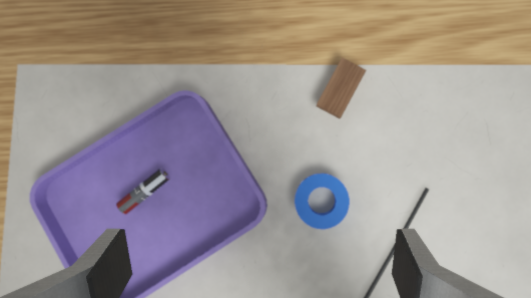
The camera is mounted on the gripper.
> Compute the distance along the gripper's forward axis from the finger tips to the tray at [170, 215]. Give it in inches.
10.6 in
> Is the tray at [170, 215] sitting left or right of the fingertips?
left
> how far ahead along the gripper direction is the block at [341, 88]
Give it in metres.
0.312 m
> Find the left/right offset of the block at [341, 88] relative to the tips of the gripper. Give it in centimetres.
6.9 cm to the right
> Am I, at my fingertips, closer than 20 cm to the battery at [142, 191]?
nope
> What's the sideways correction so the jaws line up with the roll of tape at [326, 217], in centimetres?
5.0 cm to the right
